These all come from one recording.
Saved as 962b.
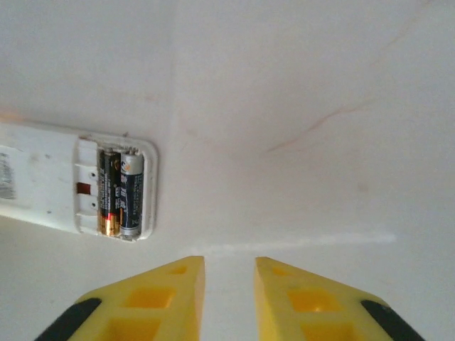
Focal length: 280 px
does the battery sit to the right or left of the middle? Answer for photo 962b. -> left
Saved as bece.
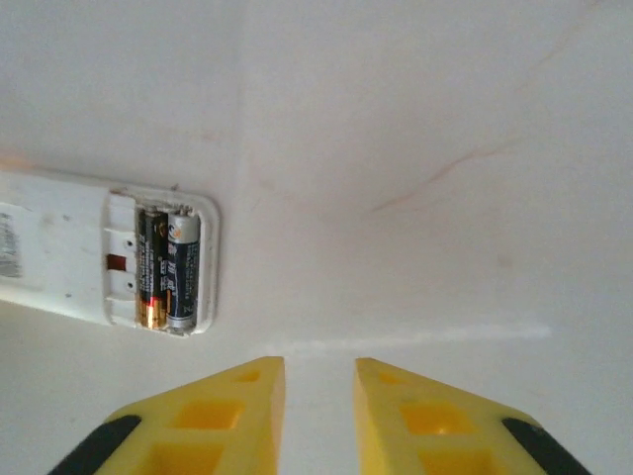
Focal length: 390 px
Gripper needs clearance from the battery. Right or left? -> right
